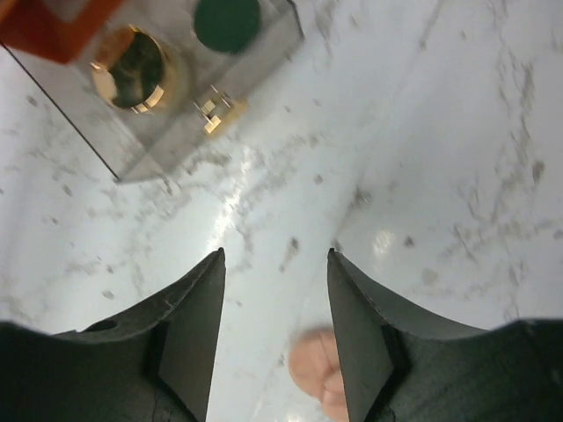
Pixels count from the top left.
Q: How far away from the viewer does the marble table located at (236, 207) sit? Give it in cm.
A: 28.7
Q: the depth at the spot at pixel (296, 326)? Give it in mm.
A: 291
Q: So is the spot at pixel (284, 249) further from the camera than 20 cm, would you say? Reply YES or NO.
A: YES
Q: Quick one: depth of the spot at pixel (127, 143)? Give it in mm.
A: 297
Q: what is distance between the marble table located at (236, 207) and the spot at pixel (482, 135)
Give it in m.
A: 0.193
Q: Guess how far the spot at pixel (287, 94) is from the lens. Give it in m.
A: 0.266
